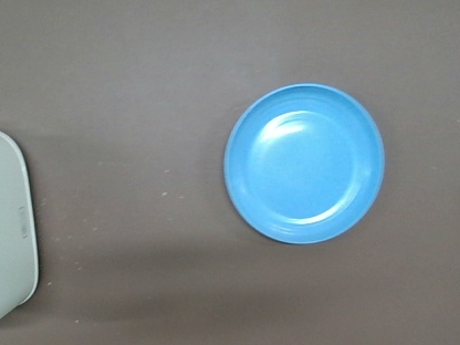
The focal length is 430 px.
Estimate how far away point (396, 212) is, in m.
0.57
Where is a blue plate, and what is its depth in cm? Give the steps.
Pixel: (303, 158)
Opposite edges: (225, 164), (384, 164)
Size in the image = 384 − 225 = 159 px
True size ≈ 19.9 cm
Depth = focal length × true size ÷ size in the image = 430 × 19.9 ÷ 159 = 53.8 cm
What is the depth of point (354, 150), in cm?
54.3
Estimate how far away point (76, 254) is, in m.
0.57
